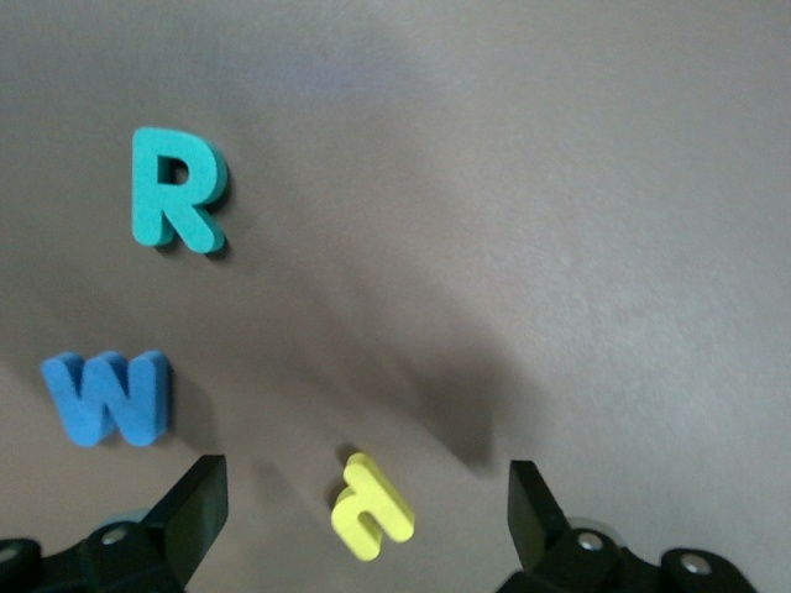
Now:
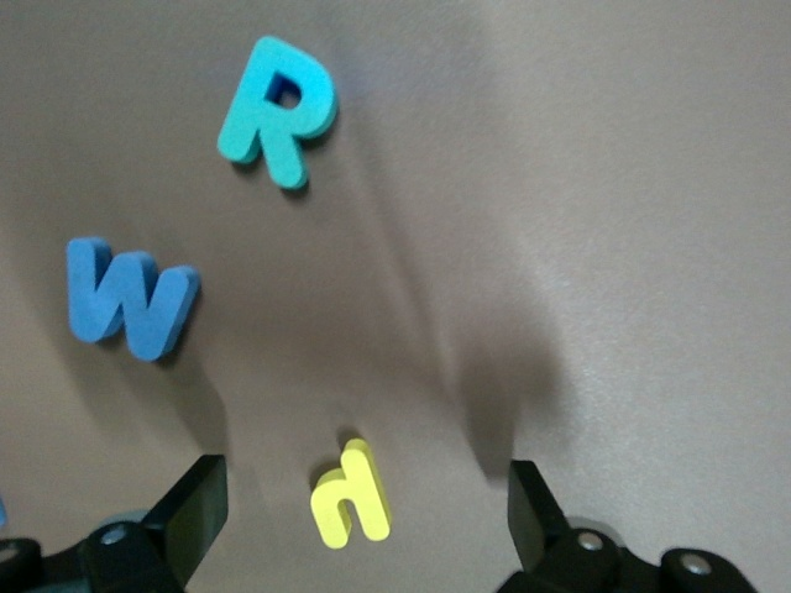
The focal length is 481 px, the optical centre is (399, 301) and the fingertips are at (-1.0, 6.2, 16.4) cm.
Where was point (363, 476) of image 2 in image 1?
[372, 487]
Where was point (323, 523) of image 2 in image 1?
[351, 538]
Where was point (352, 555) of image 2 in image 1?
[388, 562]
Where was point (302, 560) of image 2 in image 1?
[341, 575]
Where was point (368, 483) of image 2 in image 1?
[380, 493]
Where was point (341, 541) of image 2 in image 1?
[374, 552]
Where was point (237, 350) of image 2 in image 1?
[222, 408]
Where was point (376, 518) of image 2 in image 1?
[398, 524]
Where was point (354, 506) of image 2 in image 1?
[374, 517]
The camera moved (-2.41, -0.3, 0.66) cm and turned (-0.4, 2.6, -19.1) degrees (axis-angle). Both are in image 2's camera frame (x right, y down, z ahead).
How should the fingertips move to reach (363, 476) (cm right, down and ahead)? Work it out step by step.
In image 1: (372, 487)
Lens distortion: small
Without the rotation = (372, 487) rotated by (0.4, -2.6, 19.1) degrees = (291, 462)
Parallax in x = 291 − 363 = -72 px
Pixels from centre = 291 − 399 = -108 px
Depth = (focal length × move right − pixels from centre × move ahead) ÷ parallax = (481 × (-2.41) − (-108) × 0.66) ÷ (-72) = (-1159.21 − (-71.28)) ÷ (-72) = -1087.93 ÷ (-72) = 15.1 cm
Right of the camera = (x − centre x) × depth ÷ focal length = (363 − 399) × 15.1 ÷ 481 = -1.1 cm
Down from the camera = (y − centre y) × depth ÷ focal length = (476 − 301) × 15.1 ÷ 481 = 5.5 cm
From the fingertips = (right, down, depth) − fingertips = (-1.1, 5.5, 15.1) − (-1.0, 6.2, 16.4) = (-0.1, -0.7, -1.3) cm
Would the fingertips close on that exact spot? yes
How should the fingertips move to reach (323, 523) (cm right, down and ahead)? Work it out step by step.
In image 1: (351, 538)
Lens distortion: small
Without the rotation = (351, 538) rotated by (0.4, -2.6, 19.1) degrees = (254, 504)
Parallax in x = 254 − 323 = -69 px
Pixels from centre = 254 − 399 = -145 px
Depth = (focal length × move right − pixels from centre × move ahead) ÷ parallax = (481 × (-2.41) − (-145) × 0.66) ÷ (-69) = (-1159.21 − (-95.7)) ÷ (-69) = -1063.51 ÷ (-69) = 15.4 cm
Right of the camera = (x − centre x) × depth ÷ focal length = (323 − 399) × 15.4 ÷ 481 = -2.4 cm
Down from the camera = (y − centre y) × depth ÷ focal length = (523 − 301) × 15.4 ÷ 481 = 7.1 cm
From the fingertips = (right, down, depth) − fingertips = (-2.4, 7.1, 15.4) − (-1.0, 6.2, 16.4) = (-1.4, 0.9, -1.0) cm
Would the fingertips close on that exact spot? yes
